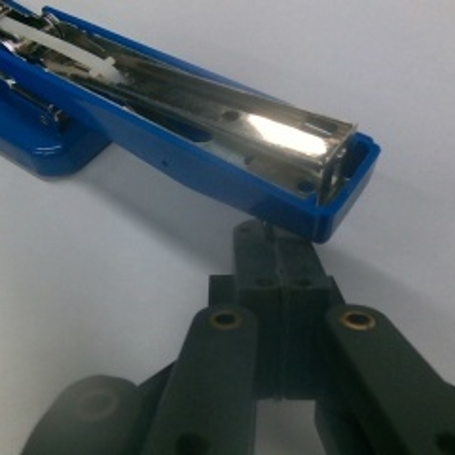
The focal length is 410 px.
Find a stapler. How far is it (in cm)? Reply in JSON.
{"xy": [52, 88], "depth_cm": 11.1}
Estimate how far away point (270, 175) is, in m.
0.09
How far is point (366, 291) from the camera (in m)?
0.11
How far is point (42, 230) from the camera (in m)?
0.12
